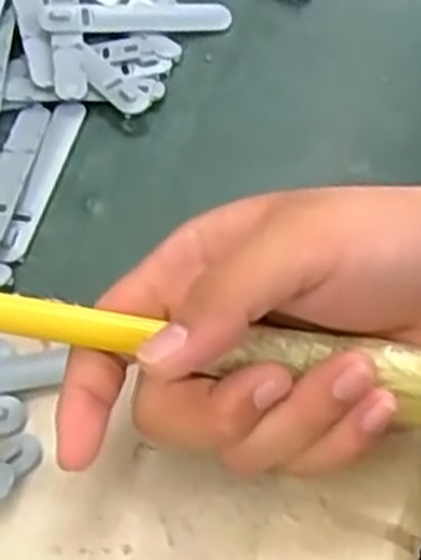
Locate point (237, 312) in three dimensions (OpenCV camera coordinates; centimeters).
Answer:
(0.8, 1.0, 27.1)

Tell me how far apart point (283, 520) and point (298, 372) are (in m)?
0.058

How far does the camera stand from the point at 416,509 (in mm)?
322

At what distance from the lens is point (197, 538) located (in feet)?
1.036

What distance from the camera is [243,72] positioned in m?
0.449

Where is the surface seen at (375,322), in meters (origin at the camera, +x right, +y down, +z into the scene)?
(0.054, 0.014, 0.300)

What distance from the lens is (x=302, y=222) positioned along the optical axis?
27.8 cm

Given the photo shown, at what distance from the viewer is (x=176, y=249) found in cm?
31.0

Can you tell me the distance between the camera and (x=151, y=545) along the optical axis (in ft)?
1.032

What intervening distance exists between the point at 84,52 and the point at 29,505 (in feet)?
0.741

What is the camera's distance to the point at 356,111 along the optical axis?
0.426 m

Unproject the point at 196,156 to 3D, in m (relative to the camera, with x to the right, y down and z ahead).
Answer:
(-0.006, -0.057, 0.425)

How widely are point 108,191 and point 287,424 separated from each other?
0.556 ft

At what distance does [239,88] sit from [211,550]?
22.4 cm

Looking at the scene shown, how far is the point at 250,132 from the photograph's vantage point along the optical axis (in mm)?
427

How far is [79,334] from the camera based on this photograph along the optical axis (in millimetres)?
304
